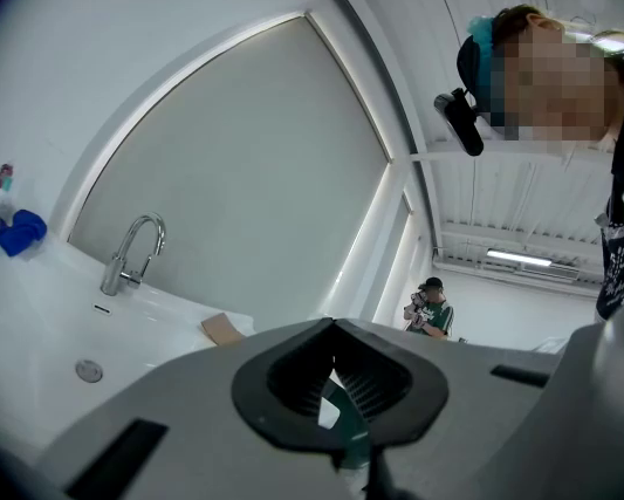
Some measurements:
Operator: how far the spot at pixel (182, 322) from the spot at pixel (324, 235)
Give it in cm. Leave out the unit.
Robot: 96.3
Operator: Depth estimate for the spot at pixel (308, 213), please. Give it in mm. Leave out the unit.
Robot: 1088
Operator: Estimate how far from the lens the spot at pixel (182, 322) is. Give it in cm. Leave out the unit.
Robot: 47.9
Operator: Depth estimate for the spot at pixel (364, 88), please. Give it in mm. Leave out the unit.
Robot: 1066
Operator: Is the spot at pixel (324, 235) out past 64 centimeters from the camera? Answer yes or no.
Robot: yes
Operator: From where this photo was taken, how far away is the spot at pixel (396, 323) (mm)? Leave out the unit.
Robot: 2560
